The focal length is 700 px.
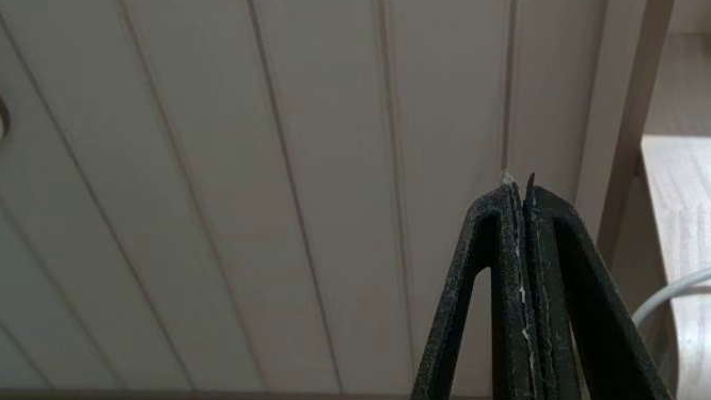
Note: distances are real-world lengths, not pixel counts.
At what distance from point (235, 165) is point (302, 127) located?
94 millimetres

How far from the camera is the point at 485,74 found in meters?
0.654

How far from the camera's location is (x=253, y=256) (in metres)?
0.877

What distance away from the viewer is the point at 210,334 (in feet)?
3.277

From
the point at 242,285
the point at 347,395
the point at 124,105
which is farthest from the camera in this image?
the point at 347,395

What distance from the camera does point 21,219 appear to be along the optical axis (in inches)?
34.13

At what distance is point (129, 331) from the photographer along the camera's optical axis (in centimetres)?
101.0

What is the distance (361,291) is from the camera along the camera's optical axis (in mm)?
906

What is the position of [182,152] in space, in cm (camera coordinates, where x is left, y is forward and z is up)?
(17.8, 76.6, 5.0)

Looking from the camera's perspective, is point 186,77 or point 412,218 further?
point 412,218

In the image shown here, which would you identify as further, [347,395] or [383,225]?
[347,395]

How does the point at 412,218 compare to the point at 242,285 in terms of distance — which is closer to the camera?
the point at 412,218

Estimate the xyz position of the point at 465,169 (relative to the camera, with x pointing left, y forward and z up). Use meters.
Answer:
(-0.118, 0.740, 0.034)

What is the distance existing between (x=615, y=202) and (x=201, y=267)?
1.828ft

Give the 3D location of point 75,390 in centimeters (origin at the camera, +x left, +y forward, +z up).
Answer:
(42.7, 113.4, -29.5)

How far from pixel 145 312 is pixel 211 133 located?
0.343 m

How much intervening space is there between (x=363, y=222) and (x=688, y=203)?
1.449ft

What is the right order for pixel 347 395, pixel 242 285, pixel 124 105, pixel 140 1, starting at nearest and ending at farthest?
pixel 140 1 < pixel 124 105 < pixel 242 285 < pixel 347 395

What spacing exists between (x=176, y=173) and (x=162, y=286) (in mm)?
208

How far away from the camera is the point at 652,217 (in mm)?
424

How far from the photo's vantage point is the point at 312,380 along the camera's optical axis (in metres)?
1.069

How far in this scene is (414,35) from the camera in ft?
2.094

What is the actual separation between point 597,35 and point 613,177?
0.178 meters
